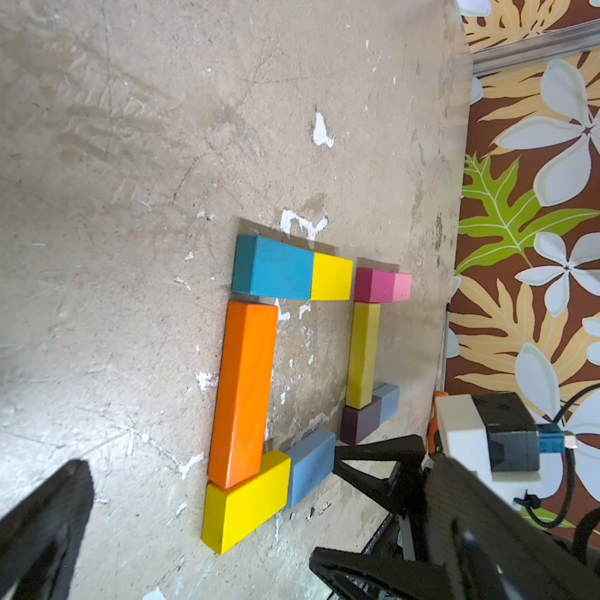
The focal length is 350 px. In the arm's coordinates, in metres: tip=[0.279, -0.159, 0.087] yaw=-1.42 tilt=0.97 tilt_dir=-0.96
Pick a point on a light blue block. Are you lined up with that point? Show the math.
Light blue block: pixel (386, 392)
Where the gripper would land, going straight down: (115, 403)
Gap right in the picture ≈ 0.295 m
Gap up in the picture ≈ -0.087 m (as if seen from straight overhead; perspective puts the point's pixel above the landing spot)
Picture right, in the arm's axes = (cos(yaw), sin(yaw)) = (cos(-1.42), sin(-1.42)) = (0.150, -0.989)
Picture up, in the arm's axes = (-sin(yaw), cos(yaw)) = (0.989, 0.150)
Move = gap right · picture right + gap up · picture up = 0.295 · (0.150, -0.989) + (-0.087) · (0.989, 0.150) = (-0.042, -0.305) m
Goal = tip + move = (0.279, -0.159) + (-0.042, -0.305) = (0.237, -0.464) m
Distance to move = √((-0.042)² + (-0.305)²) = 0.308 m
Lined up (within 0.02 m)? 0.308 ≥ 0.02, so no
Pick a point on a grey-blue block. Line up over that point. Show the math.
Grey-blue block: pixel (271, 272)
Where the gripper would land, going straight down: (115, 403)
Gap right in the picture ≈ 0.084 m
Gap up in the picture ≈ 0.045 m
Picture right, in the arm's axes = (cos(yaw), sin(yaw)) = (cos(-1.42), sin(-1.42)) = (0.150, -0.989)
Picture up, in the arm's axes = (-sin(yaw), cos(yaw)) = (0.989, 0.150)
Move = gap right · picture right + gap up · picture up = 0.084 · (0.150, -0.989) + 0.045 · (0.989, 0.150) = (0.057, -0.076) m
Goal = tip + move = (0.279, -0.159) + (0.057, -0.076) = (0.336, -0.235) m
Distance to move = √(0.057² + (-0.076)²) = 0.095 m
Already lined up (within 0.02 m)? 0.095 ≥ 0.02, so no
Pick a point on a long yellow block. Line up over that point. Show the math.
Long yellow block: pixel (330, 268)
Where the gripper would land, going straight down: (115, 403)
Gap right in the picture ≈ 0.150 m
Gap up in the picture ≈ 0.045 m
Picture right, in the arm's axes = (cos(yaw), sin(yaw)) = (cos(-1.42), sin(-1.42)) = (0.150, -0.989)
Picture up, in the arm's axes = (-sin(yaw), cos(yaw)) = (0.989, 0.150)
Move = gap right · picture right + gap up · picture up = 0.150 · (0.150, -0.989) + 0.045 · (0.989, 0.150) = (0.067, -0.142) m
Goal = tip + move = (0.279, -0.159) + (0.067, -0.142) = (0.346, -0.301) m
Distance to move = √(0.067² + (-0.142)²) = 0.157 m
Already lined up (within 0.02 m)? 0.157 ≥ 0.02, so no
